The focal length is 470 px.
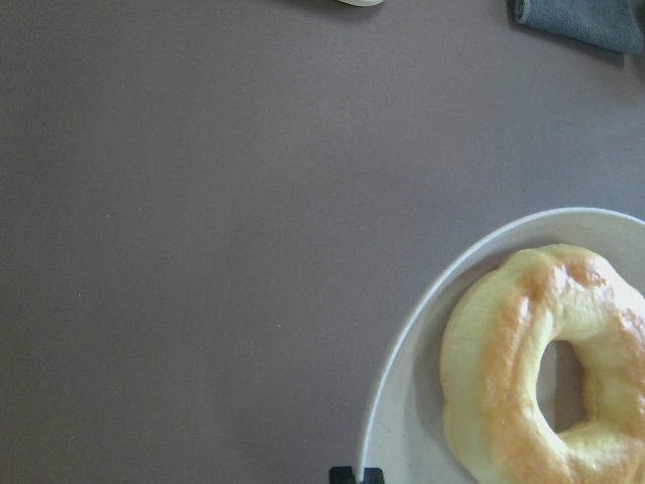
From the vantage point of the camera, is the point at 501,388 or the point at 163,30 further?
the point at 163,30

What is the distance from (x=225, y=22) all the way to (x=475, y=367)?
0.824ft

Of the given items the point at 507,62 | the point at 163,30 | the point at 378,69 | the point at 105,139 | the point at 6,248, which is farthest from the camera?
the point at 507,62

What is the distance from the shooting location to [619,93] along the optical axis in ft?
1.288

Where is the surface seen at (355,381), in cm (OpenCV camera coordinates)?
(1.9, 8.0, 27.4)

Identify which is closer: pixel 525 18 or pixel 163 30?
pixel 163 30

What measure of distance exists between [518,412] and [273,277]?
152 millimetres

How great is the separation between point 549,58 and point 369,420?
0.336 meters

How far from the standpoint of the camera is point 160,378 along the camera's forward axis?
24.3 centimetres

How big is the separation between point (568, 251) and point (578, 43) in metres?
0.291

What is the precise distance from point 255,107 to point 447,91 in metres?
0.143

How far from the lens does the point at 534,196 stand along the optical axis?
343 millimetres

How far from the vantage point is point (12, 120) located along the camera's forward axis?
0.804ft

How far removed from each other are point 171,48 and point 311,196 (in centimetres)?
12.1

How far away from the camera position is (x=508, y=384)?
0.161 m

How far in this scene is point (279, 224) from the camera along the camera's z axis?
0.915 feet

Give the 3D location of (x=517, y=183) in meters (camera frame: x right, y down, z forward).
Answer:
(0.141, -0.045, 0.340)

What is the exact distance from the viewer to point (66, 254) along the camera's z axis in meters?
0.240

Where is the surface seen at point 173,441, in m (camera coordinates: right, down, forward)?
(-0.076, 0.100, 0.239)

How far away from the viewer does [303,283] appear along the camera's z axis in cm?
27.6

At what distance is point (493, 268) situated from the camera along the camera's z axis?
0.192 m

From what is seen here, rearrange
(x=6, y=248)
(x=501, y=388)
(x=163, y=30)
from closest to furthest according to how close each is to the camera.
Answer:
(x=501, y=388)
(x=6, y=248)
(x=163, y=30)

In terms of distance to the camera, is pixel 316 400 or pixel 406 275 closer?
pixel 316 400
